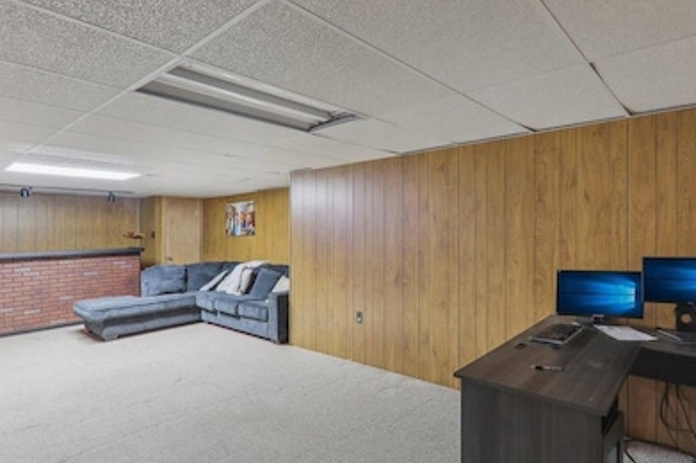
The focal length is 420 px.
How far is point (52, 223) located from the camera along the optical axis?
7109mm

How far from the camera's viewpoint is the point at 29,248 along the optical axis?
6902mm

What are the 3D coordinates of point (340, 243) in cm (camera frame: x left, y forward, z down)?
(6, 474, 13)

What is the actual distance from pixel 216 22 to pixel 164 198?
6791 millimetres

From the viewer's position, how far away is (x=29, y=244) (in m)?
6.90

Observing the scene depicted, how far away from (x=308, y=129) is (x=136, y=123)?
1177mm

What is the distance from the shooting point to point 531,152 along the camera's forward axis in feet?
10.5

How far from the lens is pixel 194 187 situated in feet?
21.8

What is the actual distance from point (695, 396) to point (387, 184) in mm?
2911

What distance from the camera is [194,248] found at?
27.0 ft

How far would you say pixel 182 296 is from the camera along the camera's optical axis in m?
6.41

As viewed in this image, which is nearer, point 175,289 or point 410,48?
point 410,48

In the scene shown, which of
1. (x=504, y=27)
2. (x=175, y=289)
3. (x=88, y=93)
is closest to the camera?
(x=504, y=27)

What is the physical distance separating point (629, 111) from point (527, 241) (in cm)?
114

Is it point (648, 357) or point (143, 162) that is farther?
point (143, 162)

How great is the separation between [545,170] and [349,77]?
1.89 m

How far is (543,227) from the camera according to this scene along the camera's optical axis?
317cm

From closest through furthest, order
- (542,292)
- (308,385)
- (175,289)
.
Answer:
(542,292)
(308,385)
(175,289)

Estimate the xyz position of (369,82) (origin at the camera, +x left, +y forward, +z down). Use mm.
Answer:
(-117, 2135, -763)

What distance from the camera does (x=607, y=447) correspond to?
1620 mm

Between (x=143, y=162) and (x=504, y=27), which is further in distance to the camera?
(x=143, y=162)

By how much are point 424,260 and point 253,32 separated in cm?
278

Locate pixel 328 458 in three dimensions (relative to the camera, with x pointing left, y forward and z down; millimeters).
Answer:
(113, 2592, 1412)
